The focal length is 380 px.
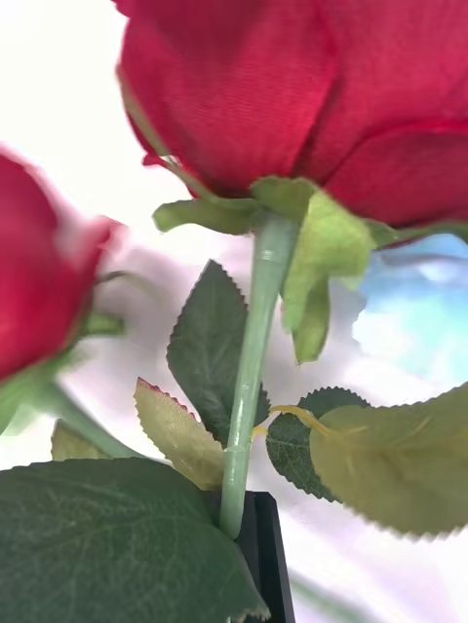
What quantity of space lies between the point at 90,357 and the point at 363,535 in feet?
0.423

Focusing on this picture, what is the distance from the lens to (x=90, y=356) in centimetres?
14.2

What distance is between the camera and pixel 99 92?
0.445ft

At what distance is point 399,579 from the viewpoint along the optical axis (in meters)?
0.154

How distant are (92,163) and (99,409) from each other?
0.296ft

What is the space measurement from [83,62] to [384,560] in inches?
8.78

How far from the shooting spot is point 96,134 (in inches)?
5.37

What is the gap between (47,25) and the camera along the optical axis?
13.3 centimetres

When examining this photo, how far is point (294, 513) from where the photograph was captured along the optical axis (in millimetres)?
150

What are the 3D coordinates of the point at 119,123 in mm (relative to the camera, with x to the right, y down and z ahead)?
(-41, -68, 137)

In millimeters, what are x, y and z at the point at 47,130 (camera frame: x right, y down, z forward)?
(-66, -65, 135)

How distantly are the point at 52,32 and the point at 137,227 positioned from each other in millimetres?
74

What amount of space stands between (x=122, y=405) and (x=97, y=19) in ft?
0.458

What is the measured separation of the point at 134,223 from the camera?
13.9 centimetres

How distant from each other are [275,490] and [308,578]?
4.2 centimetres

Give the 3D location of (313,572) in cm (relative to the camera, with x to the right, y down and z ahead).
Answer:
(3.3, 10.5, 15.2)

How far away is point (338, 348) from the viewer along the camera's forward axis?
14.7cm

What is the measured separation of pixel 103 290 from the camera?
141mm
